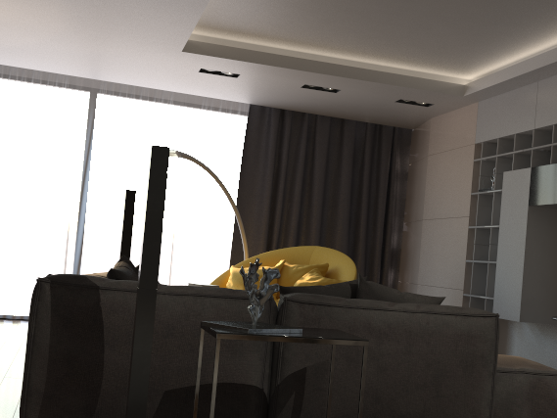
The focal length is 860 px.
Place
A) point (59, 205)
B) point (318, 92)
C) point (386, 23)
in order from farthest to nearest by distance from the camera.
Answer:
point (59, 205)
point (318, 92)
point (386, 23)

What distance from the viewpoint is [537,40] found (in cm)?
647

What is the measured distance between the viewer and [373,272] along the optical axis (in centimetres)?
1008

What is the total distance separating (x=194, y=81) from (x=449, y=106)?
8.25ft

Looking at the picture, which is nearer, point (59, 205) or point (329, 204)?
point (59, 205)

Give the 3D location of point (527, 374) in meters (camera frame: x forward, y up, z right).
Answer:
(4.28, -0.85, 1.27)

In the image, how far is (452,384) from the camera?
3.92m

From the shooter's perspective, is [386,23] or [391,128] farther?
[391,128]

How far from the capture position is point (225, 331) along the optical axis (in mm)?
3302

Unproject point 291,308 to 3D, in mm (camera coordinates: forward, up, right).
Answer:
(3938, -456, 60)

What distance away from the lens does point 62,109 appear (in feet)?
30.9

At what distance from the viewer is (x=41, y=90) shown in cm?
938

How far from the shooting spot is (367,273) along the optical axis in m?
10.2

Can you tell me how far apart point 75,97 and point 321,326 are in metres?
6.21

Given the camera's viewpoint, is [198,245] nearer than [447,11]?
No

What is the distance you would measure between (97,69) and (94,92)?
3.47 feet

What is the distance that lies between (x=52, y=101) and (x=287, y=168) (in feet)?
8.43

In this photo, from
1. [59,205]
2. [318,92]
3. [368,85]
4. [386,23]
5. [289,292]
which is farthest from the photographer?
[59,205]

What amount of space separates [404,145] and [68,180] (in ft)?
12.5

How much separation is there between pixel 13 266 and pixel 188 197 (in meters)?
1.94

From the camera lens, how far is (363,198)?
32.8 ft

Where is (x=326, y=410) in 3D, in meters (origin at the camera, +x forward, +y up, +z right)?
(3.88, -0.91, 0.22)

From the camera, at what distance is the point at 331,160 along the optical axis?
10027 millimetres
